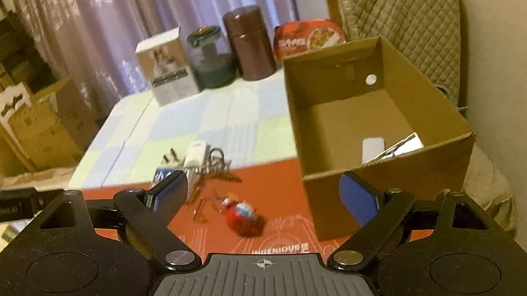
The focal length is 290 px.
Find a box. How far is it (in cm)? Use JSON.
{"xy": [163, 60], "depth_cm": 75.1}
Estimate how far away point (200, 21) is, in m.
1.628
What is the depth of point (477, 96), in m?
0.843
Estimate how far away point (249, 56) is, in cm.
77.4
